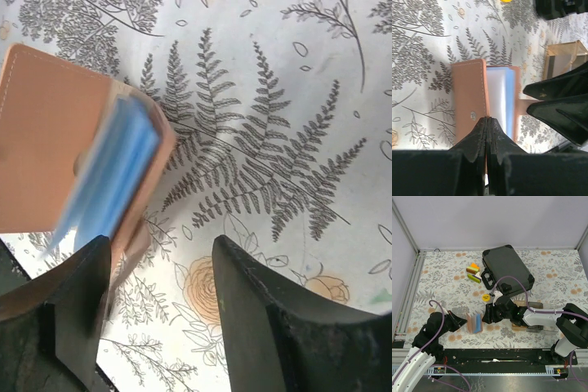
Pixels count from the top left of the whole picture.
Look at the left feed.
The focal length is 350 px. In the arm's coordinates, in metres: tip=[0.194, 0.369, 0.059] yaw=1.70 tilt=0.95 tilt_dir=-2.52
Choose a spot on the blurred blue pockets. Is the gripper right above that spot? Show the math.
Blurred blue pockets: pixel (111, 175)
Going straight down, the gripper lands at: (215, 226)
Error right in the image ~ -0.030 m
Error up in the image ~ 0.029 m
Image right, in the arm's axes = (cos(yaw), sin(yaw)) = (cos(1.70), sin(1.70)) = (-0.129, 0.992)
Image up, in the arm's axes = (-sin(yaw), cos(yaw)) = (-0.992, -0.129)
Move = error right * image right + error up * image up = -0.030 * (-0.129, 0.992) + 0.029 * (-0.992, -0.129) = (-0.025, -0.034) m
Target = tip + move = (0.194, 0.369) + (-0.025, -0.034) = (0.169, 0.335) m
Length of the move = sqrt((-0.025)**2 + (-0.034)**2) = 0.042 m
Lined up (within 0.02 m)? 0.042 >= 0.02, so no
